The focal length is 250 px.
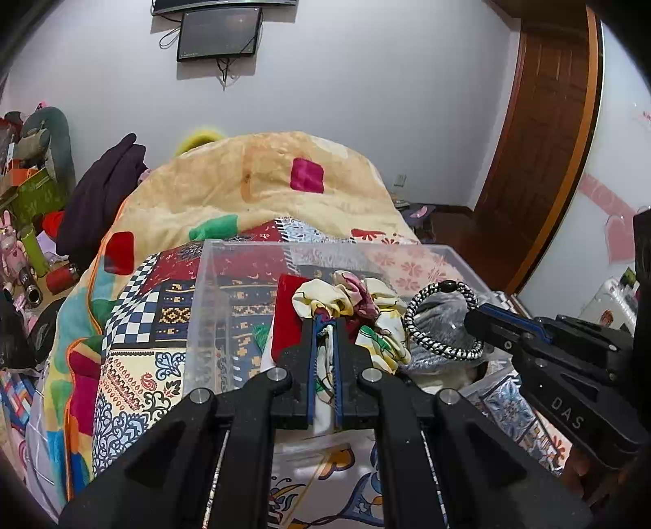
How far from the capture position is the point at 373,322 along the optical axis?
0.139 m

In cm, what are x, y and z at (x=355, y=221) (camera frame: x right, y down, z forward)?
(6.4, -8.8, 53.4)

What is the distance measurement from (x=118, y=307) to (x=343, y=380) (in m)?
0.300

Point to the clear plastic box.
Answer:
(212, 285)

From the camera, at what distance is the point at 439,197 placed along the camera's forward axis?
1881mm

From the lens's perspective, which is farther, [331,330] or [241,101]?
[241,101]

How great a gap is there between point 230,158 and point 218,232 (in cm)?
23.5

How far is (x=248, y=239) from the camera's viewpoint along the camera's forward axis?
348 mm

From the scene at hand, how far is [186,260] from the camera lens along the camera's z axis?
28.8 cm

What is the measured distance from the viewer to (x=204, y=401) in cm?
6.1

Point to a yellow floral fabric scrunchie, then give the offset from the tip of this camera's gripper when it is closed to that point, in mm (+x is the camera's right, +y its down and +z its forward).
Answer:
[350,301], offset (14, -14, 3)

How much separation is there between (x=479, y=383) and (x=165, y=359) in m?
0.238

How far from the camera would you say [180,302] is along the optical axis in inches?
9.07

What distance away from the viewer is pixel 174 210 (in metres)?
0.474

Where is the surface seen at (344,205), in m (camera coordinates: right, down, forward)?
(0.044, -0.132, 0.567)

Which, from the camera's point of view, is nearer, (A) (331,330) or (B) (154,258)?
(A) (331,330)

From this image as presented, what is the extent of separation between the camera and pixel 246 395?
67 mm

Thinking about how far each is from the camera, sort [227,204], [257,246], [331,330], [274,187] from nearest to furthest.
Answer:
[331,330], [257,246], [227,204], [274,187]

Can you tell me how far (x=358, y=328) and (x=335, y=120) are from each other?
1.419 m
